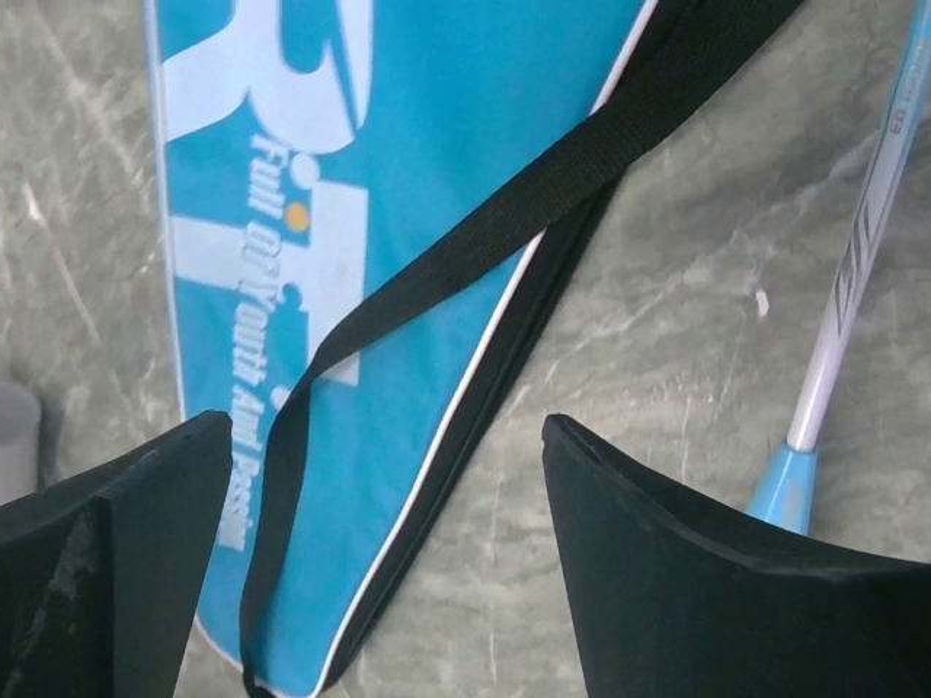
Q1. Estimate the left/right move needed to align the gripper with the black strap at [575, 159].
A1. right by 5.5 cm

Q2. Q: lateral offset of the bag at [360, 117] from the end effector's fingertips.
A2. left by 1.2 cm

Q3. How much further along its pointing direction must the tool tip go to reach the level of the black strap at [575, 159]?
A3. 8.2 cm

Q4. Give me the range from the camera to the bag at [360, 117].
A4. 22.0 cm

